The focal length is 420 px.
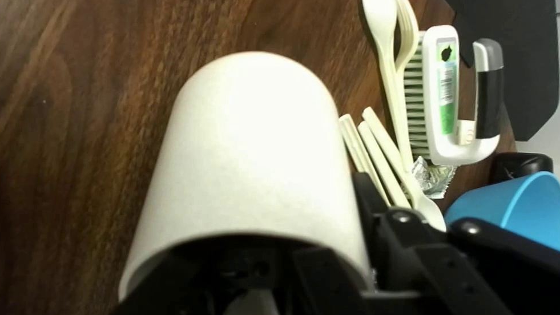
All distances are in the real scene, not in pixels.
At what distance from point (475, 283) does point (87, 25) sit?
0.17 m

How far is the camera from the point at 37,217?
177 millimetres

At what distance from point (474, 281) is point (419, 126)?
25.8 centimetres

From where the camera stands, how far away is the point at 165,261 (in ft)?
0.35

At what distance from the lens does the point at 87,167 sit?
0.19m

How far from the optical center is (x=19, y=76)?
0.17m

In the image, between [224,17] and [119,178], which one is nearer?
[119,178]

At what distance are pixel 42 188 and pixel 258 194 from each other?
0.11 meters

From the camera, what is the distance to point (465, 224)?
12.5 cm

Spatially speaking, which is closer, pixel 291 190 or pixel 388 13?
pixel 291 190

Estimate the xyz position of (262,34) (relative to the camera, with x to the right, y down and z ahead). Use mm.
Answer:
(-10, -71, 239)

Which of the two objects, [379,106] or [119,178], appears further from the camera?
[379,106]

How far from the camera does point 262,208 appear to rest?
117 millimetres

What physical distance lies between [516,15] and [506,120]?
708mm

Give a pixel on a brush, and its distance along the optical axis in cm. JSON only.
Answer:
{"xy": [447, 93], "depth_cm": 32.3}

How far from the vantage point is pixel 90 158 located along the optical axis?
0.19 m

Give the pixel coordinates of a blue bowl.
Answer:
[517,208]

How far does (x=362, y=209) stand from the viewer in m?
0.14

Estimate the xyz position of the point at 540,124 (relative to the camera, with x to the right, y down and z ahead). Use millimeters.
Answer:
(745, -95, 1219)
